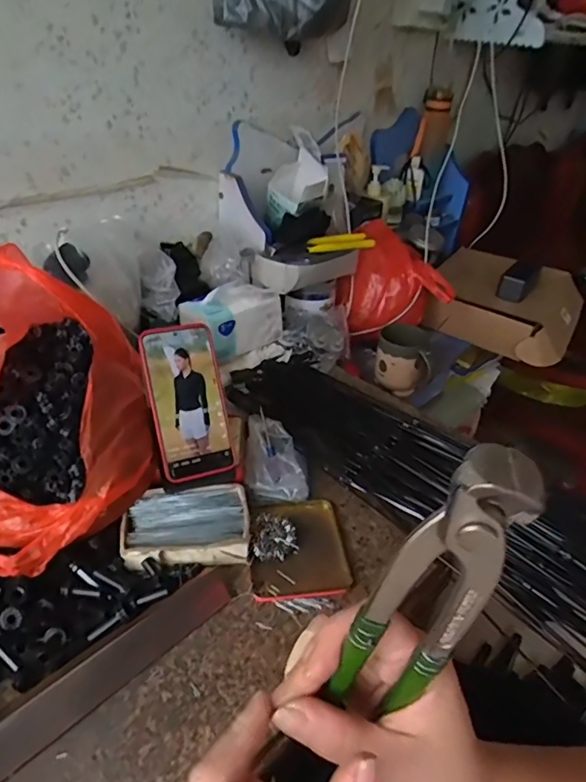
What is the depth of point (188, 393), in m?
0.551
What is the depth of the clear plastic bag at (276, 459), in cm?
62.6
